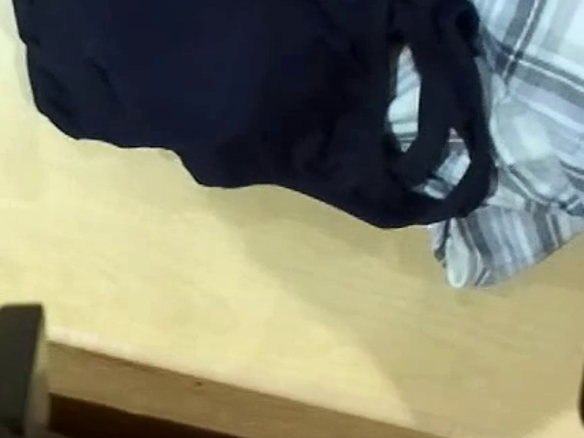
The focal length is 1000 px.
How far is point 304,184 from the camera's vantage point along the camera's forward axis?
2.129 ft

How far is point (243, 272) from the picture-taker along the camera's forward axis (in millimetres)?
712

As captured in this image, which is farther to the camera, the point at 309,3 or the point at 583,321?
the point at 583,321

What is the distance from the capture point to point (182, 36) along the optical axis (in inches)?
23.90

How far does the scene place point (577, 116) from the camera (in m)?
0.57

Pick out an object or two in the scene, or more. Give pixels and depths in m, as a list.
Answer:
- checked garment (546, 10): 0.559 m
- navy garment (210, 10): 0.602 m

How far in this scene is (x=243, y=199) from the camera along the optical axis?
2.287 ft

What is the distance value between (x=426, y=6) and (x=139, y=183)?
0.771ft

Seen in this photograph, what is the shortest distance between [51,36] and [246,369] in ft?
0.91

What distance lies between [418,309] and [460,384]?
6.4 centimetres

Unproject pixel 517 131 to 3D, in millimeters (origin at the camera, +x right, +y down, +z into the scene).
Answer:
(125, -49, 598)

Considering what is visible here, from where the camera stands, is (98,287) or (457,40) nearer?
(457,40)

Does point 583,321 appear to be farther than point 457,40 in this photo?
Yes

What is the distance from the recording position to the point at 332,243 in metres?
0.70

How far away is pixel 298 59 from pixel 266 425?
0.65 meters

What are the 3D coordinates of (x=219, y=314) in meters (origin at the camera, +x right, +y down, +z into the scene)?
(-0.053, 0.069, 0.721)

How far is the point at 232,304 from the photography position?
719 mm

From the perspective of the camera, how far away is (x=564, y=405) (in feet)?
2.40
